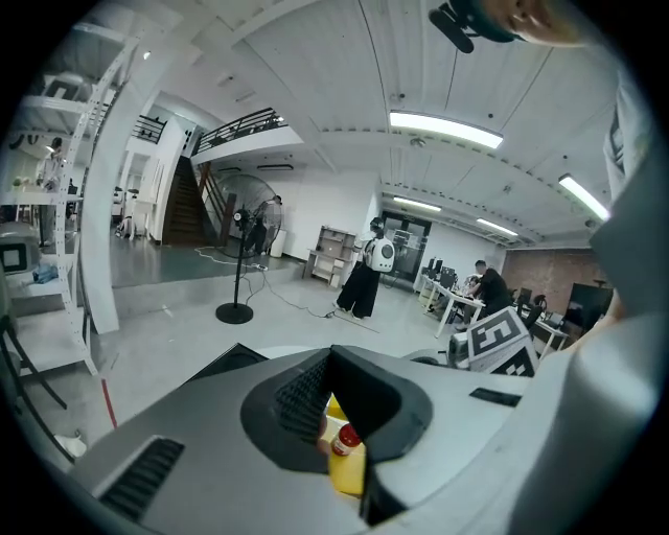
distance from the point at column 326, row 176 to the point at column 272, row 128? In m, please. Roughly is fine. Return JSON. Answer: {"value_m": 1.9}
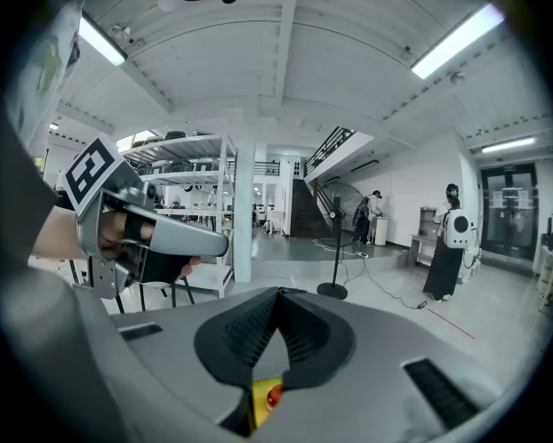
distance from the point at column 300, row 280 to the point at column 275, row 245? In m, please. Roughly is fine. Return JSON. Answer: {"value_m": 1.2}
